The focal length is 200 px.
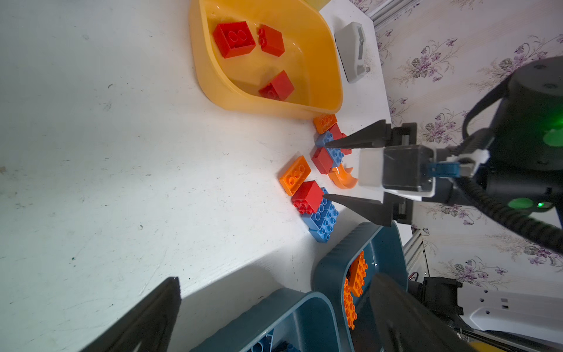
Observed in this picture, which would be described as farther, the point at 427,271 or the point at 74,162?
the point at 427,271

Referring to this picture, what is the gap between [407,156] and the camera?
14.7 cm

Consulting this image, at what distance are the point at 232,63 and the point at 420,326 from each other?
30.8 cm

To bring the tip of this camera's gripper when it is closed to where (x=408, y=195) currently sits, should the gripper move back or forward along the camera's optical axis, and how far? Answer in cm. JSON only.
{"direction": "forward", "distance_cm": 6.9}

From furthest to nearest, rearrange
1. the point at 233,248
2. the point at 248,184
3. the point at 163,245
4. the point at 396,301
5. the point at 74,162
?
1. the point at 248,184
2. the point at 233,248
3. the point at 163,245
4. the point at 74,162
5. the point at 396,301

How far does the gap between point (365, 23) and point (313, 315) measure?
765 millimetres

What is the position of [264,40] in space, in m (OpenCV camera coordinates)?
(-0.021, -0.196, 0.310)

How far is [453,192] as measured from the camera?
0.636 ft

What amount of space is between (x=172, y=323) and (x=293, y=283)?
249 mm

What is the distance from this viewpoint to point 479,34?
1.832ft

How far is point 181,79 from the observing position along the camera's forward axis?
0.763 feet

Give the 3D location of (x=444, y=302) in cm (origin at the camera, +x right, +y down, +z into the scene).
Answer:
(33.6, 24.2, 39.6)

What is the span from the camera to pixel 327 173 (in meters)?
0.379

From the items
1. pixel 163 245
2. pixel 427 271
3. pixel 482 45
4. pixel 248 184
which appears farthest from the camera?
pixel 427 271

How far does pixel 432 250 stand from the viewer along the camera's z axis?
2.363 feet

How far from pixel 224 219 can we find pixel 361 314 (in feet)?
1.125

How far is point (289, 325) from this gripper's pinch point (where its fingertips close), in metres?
0.249

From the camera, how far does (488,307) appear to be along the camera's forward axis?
1.138 feet

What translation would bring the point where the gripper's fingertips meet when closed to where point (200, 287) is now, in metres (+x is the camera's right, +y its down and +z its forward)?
(-0.086, 0.067, 0.126)

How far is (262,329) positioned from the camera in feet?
0.636

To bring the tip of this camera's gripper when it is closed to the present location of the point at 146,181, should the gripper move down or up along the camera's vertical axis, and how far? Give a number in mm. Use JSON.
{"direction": "up", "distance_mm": 44}

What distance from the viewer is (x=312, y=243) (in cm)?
34.6

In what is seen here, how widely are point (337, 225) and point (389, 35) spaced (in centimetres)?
71.1

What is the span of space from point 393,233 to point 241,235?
1.137 feet

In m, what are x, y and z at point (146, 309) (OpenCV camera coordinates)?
(-0.047, 0.046, 0.071)

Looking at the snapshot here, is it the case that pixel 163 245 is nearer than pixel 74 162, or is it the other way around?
pixel 74 162

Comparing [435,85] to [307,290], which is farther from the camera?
[435,85]
